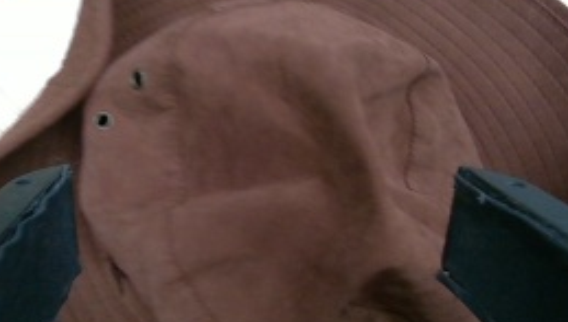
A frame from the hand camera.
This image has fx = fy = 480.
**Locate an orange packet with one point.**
no orange packet in view

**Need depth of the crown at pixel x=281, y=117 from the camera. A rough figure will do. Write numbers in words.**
sixteen centimetres

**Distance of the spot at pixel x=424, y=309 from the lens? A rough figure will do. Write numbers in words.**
sixteen centimetres

